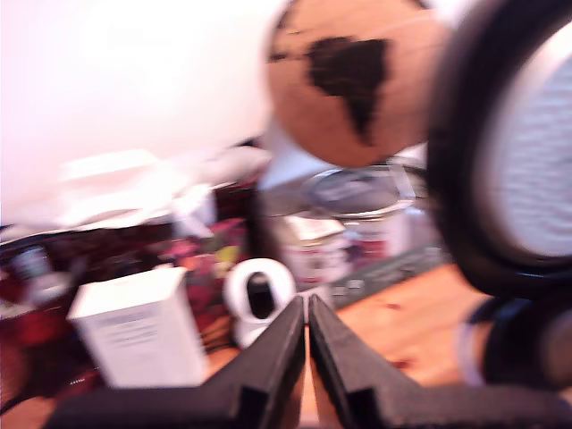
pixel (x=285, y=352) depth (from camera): 9cm
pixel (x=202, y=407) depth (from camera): 5cm
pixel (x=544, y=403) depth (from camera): 5cm
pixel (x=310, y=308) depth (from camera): 12cm
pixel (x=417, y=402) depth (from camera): 5cm
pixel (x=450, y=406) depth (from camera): 5cm
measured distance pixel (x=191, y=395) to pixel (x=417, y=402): 3cm
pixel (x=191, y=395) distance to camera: 6cm
